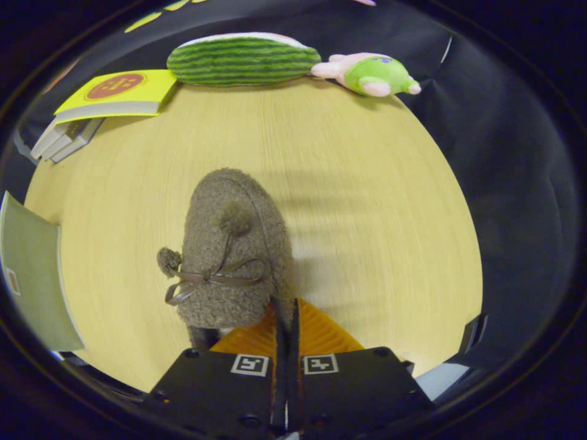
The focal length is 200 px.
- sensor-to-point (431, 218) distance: 25 cm
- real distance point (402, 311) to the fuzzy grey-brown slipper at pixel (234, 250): 23 cm
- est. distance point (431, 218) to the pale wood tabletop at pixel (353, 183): 14 cm
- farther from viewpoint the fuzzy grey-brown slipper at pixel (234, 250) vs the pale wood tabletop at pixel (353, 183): the pale wood tabletop
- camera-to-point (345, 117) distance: 28 cm
